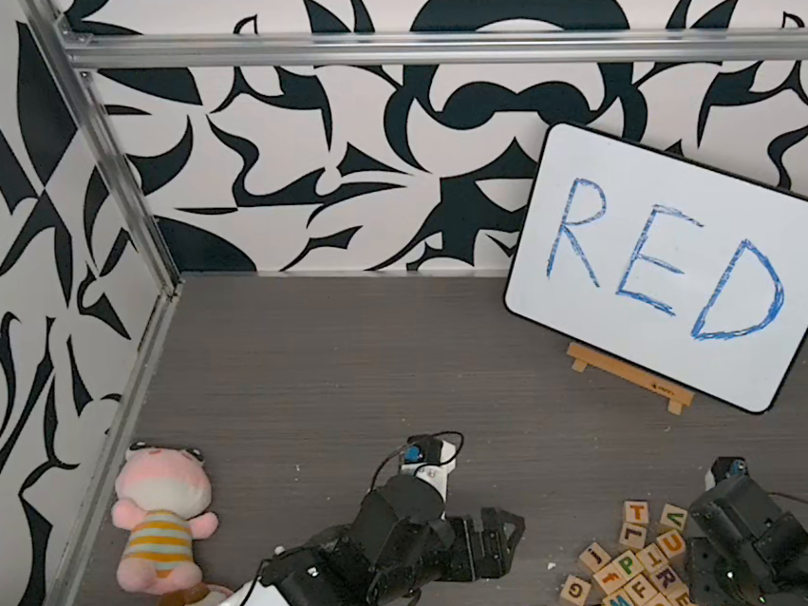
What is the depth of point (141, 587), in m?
0.827
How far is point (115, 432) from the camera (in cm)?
109.5
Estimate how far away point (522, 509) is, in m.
0.963
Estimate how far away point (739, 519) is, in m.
0.614
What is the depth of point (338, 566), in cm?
62.7
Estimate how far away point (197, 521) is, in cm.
92.1
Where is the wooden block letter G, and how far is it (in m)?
(573, 593), 0.859 m
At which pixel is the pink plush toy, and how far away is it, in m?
(165, 493), 0.893 m
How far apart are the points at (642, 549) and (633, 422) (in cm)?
20.7
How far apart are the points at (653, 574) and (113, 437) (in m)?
0.807
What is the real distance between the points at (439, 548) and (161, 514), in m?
0.401
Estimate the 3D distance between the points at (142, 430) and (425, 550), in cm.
57.0
